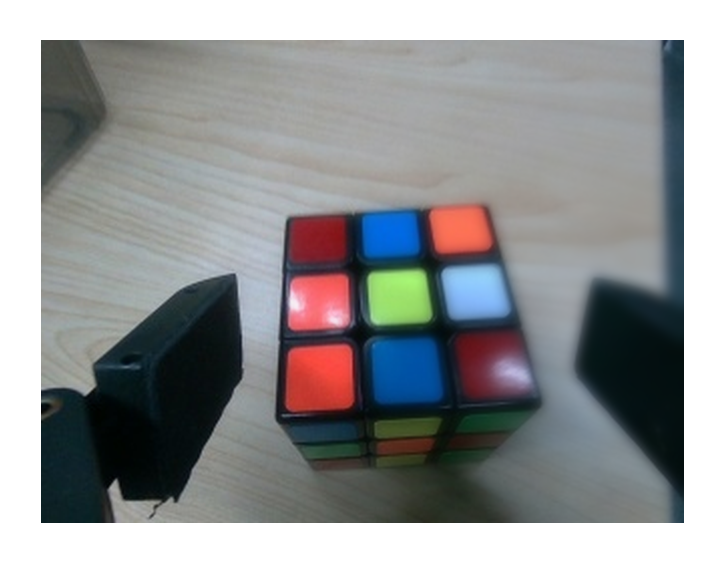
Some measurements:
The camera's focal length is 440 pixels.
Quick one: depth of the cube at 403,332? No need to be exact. The depth is 91 mm.
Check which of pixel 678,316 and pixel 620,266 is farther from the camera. Farther: pixel 620,266
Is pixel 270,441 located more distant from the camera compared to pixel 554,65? no
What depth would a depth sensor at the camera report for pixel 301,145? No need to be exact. 218 mm.
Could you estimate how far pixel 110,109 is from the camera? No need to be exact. 240 mm or so.
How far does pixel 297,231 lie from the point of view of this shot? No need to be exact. 105 mm, roughly.
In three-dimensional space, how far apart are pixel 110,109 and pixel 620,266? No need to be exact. They're about 267 mm apart.
